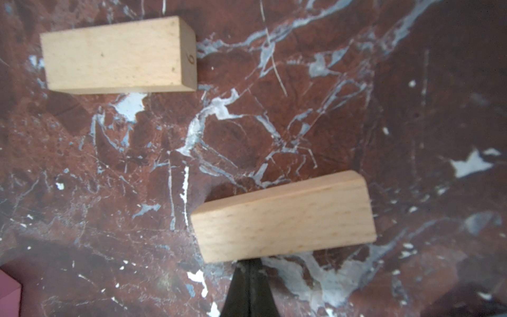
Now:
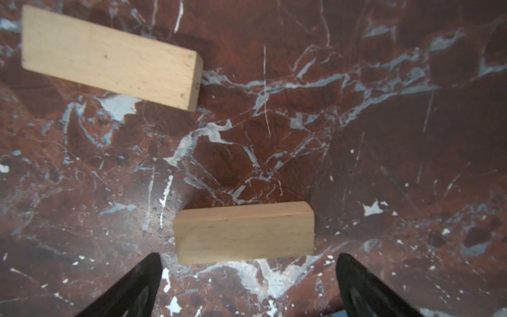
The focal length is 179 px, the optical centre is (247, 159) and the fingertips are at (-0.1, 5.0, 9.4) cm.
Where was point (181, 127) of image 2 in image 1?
[187, 112]
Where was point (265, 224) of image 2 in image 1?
[296, 205]
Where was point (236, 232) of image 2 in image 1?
[262, 219]
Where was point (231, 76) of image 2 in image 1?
[227, 38]
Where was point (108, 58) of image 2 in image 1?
[104, 56]
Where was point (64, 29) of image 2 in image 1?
[68, 42]
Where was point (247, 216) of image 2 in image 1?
[271, 197]
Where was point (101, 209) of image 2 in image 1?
[132, 212]
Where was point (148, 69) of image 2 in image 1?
[137, 53]
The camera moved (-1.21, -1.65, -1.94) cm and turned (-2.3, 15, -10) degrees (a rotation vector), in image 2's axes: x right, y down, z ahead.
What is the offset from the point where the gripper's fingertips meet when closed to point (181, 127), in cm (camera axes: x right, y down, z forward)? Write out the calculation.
In image 1: (187, 112)
Lens distortion: small
Corrected for the turn = (187, 112) rotated by (2.3, -15, 10) degrees = (139, 82)
Disparity in y = 82 - 127 = -45 px
Pixels from centre = 82 - 159 = -77 px
Depth = (focal length × move down - pixels from centre × move ahead) / disparity = (179 × (-1.65) - (-77) × (-1.94)) / (-45) = (-295.35 - 149.38) / (-45) = -444.73 / (-45) = 9.9 cm
Right of the camera ≈ -3.6 cm
Down from the camera ≈ -1.6 cm
Offset = (right, down, depth) - fingertips = (-3.6, -1.6, 9.9) - (-0.1, 5.0, 9.4) = (-3.5, -6.6, 0.5) cm
Between the fingers? no
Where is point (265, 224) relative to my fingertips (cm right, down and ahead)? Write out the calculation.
In image 1: (296, 205)
Lens distortion: small
Corrected for the turn = (296, 205) rotated by (2.3, -15, 10) degrees = (240, 200)
Disparity in x = 240 - 265 = -25 px
Pixels from centre = 240 - 247 = -7 px
Depth = (focal length × move right - pixels from centre × move ahead) / disparity = (179 × (-1.21) - (-7) × (-1.94)) / (-25) = (-216.59 - 13.58) / (-25) = -230.17 / (-25) = 9.2 cm
Right of the camera ≈ 0.9 cm
Down from the camera ≈ 3.1 cm
Offset = (right, down, depth) - fingertips = (0.9, 3.1, 9.2) - (-0.1, 5.0, 9.4) = (1.0, -1.9, -0.2) cm
Between the fingers? maybe
